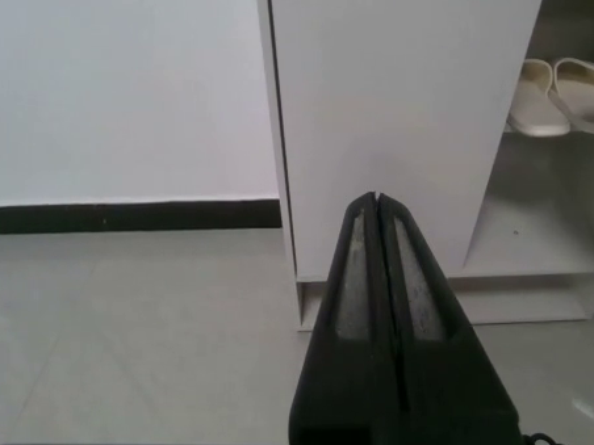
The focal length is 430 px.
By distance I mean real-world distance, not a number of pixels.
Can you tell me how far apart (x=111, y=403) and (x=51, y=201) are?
0.44m

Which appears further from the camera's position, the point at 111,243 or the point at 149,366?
the point at 111,243

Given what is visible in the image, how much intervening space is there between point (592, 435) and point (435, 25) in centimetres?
61.3

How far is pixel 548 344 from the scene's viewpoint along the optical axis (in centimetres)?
68.7

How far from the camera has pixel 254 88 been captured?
2.389 ft

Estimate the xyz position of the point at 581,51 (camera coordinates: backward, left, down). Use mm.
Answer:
(-666, -469, -283)

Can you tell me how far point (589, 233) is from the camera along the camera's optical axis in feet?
2.20

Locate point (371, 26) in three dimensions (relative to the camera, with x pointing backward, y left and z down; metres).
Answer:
(-0.383, -0.067, -0.176)

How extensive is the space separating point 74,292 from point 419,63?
73.6 cm

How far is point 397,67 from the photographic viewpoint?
0.41 m

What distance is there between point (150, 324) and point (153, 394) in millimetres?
130

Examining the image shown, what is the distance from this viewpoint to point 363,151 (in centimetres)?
47.2

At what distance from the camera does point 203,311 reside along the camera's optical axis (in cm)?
78.3

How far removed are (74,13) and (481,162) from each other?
24.07 inches

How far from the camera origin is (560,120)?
1.657ft

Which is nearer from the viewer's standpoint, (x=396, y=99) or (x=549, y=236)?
(x=396, y=99)

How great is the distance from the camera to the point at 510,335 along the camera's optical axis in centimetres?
70.4

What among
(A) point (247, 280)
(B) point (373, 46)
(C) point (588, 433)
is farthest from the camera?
(A) point (247, 280)

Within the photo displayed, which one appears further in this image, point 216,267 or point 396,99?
point 216,267

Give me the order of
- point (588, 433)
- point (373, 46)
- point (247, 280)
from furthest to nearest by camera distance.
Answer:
point (247, 280) > point (588, 433) > point (373, 46)

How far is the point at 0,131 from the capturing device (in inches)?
31.74

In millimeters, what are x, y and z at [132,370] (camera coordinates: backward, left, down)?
(-713, 260, 237)

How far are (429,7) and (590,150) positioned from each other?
1.612ft
